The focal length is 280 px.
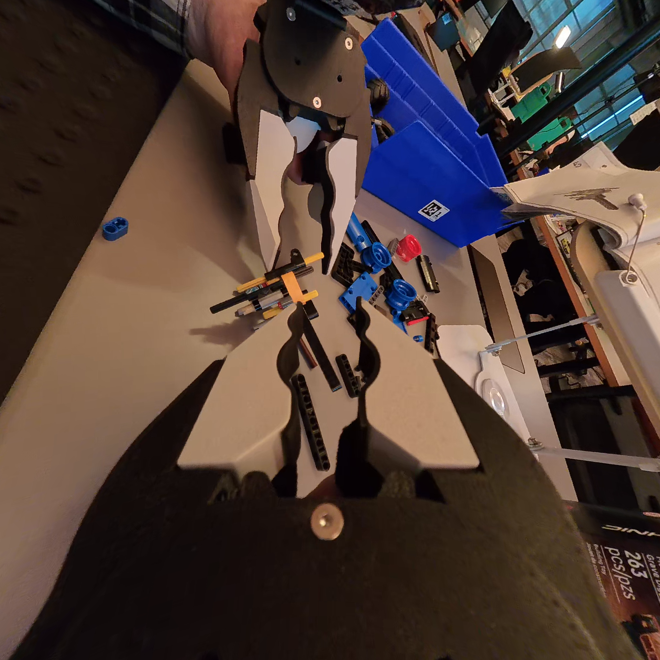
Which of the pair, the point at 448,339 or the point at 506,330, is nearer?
the point at 448,339

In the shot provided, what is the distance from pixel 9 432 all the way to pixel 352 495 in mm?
190

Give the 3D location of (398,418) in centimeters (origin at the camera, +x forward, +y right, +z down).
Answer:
(7.3, 1.8, 2.3)

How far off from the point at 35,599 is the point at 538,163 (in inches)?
114.45

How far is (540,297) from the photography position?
1704 millimetres

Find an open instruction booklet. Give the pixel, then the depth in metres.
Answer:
(571, 200), 0.308 metres

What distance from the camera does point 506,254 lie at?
2.16 m

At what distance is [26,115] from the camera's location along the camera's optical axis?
14.8 centimetres

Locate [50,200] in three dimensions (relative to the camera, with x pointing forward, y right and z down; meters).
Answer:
(0.143, -0.144, -0.067)

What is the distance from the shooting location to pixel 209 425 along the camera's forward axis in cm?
7.1

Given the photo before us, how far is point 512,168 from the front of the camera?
6.266 ft

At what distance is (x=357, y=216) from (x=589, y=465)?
52.67 inches

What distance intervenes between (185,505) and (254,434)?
0.02m

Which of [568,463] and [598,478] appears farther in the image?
[568,463]

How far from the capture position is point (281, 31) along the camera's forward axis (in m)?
0.16

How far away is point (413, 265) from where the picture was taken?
391 mm

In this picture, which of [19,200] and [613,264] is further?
[613,264]

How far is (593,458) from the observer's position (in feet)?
0.97
